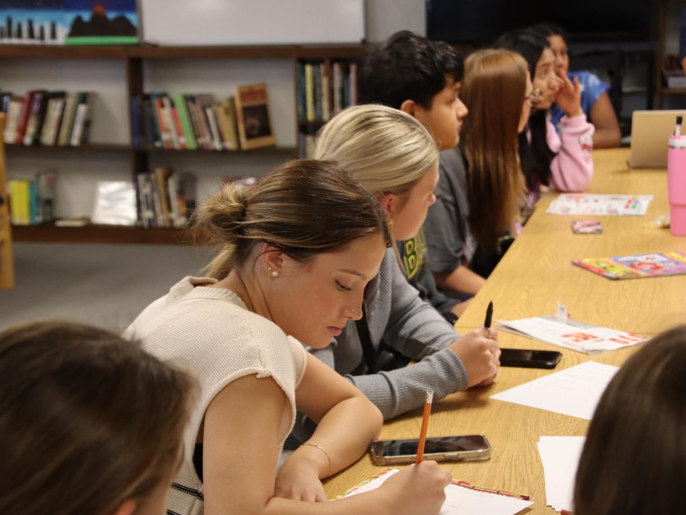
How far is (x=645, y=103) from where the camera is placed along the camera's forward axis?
498 centimetres

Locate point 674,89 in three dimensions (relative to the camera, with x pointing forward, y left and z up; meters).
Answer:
(4.83, -1.77, 0.90)

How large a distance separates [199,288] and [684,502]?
0.76 m

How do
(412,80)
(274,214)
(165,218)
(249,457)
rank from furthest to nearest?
(165,218), (412,80), (274,214), (249,457)

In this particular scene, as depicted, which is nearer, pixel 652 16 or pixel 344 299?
pixel 344 299

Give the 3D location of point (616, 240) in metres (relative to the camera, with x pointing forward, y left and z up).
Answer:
(2.50, -0.75, 0.05)

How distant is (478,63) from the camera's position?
2.77 m

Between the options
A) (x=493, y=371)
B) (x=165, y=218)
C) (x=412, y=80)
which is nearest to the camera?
(x=493, y=371)

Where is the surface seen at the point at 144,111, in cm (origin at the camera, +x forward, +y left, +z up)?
(538, 117, 86)

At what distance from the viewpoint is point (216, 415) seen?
1038mm

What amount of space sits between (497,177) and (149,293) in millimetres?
2282

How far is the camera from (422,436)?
1.12 meters

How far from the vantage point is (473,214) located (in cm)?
274

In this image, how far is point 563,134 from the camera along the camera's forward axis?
3.34 m

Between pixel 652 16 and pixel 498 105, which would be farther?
pixel 652 16

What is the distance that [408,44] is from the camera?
93.7 inches

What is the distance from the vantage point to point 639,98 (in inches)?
197

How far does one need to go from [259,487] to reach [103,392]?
37 centimetres

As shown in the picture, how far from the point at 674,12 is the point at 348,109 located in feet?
12.5

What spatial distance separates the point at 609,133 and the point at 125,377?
3.79m

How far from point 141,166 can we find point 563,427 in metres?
4.57

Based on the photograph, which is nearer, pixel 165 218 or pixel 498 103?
pixel 498 103

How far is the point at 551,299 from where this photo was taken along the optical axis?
6.46ft
